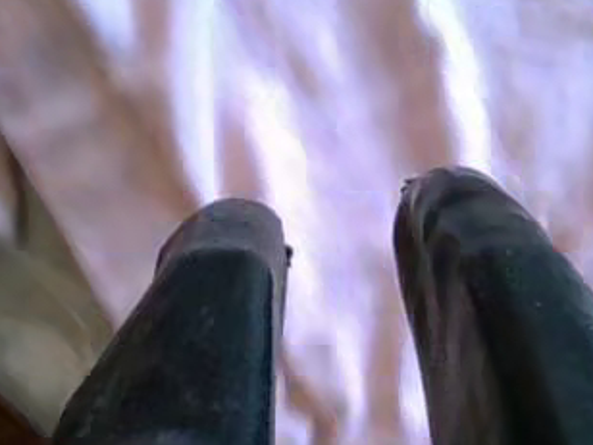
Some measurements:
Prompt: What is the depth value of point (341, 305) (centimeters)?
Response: 28.1 cm

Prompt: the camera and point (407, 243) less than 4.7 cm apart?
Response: no

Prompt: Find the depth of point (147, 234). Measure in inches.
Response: 11.6 in

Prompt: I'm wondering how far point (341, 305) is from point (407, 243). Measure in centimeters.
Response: 18.2 cm

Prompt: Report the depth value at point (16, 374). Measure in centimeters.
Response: 33.4 cm

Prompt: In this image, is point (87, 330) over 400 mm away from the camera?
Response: no

